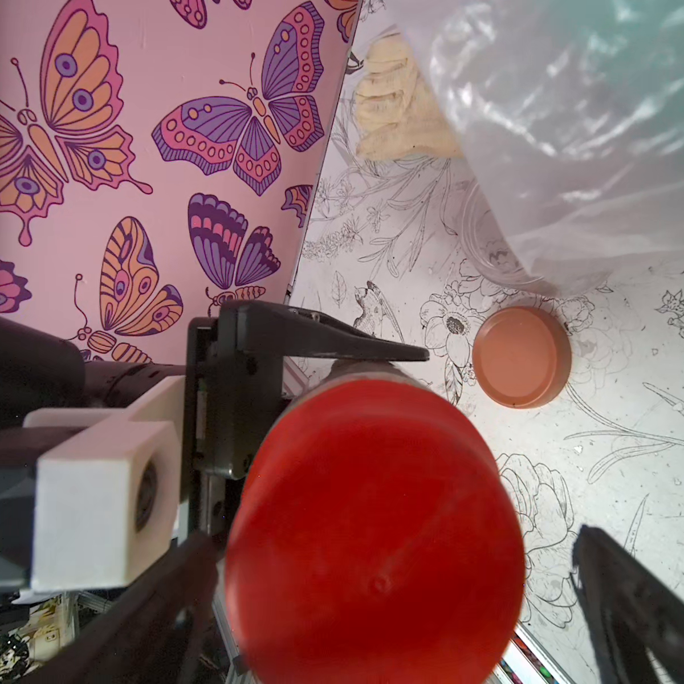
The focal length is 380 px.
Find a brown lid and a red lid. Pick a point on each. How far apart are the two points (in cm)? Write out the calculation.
Brown lid: at (523, 345), depth ≈ 32.2 cm
Red lid: at (375, 557), depth ≈ 8.0 cm
Gap in the image plane ≈ 11.8 cm
Depth gap = 32.2 - 8.0 = 24.2 cm
Distance = sqrt(gap in the image plane^2 + depth gap^2) = sqrt(11.8^2 + 24.2^2) = 26.9 cm
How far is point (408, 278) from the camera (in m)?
0.446
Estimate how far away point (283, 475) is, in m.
0.083
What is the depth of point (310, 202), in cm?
62.5
